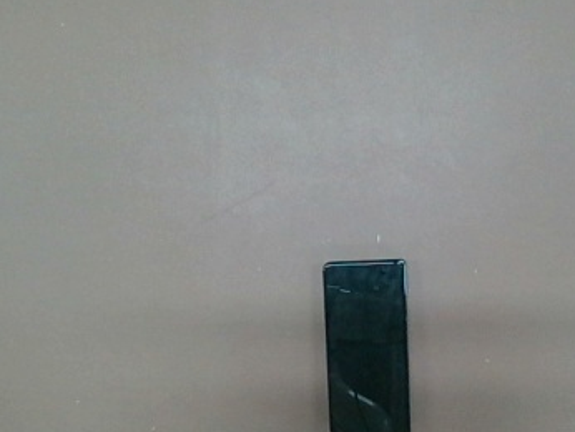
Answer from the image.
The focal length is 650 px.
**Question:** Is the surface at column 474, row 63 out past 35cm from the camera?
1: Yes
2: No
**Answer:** 1: Yes

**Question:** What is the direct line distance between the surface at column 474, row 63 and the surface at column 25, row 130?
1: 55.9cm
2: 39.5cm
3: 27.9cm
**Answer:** 2: 39.5cm

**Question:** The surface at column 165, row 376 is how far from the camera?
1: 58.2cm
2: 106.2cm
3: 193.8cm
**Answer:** 1: 58.2cm

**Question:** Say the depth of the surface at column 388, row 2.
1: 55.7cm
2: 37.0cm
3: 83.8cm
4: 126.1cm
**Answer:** 1: 55.7cm

